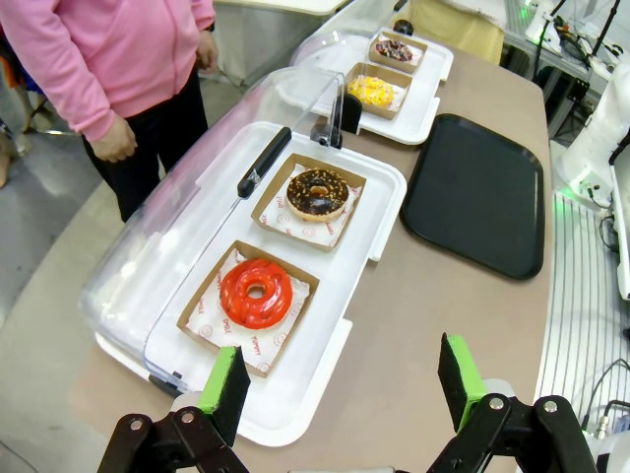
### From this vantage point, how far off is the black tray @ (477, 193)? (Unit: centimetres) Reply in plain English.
The black tray @ (477, 193) lies at roughly 59.9 centimetres from the camera.

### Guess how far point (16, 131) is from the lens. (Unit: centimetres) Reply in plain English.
The z-distance from the camera to point (16, 131) is 187.9 centimetres.

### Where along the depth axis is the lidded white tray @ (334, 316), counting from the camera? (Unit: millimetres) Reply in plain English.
The range from the camera to the lidded white tray @ (334, 316) is 457 millimetres.

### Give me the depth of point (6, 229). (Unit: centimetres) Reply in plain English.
Point (6, 229) is at a depth of 150.0 centimetres.

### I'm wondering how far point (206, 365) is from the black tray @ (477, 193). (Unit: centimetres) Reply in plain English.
A string stretched from the black tray @ (477, 193) to point (206, 365) would measure 52.8 centimetres.

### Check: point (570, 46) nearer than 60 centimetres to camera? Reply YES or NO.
NO.

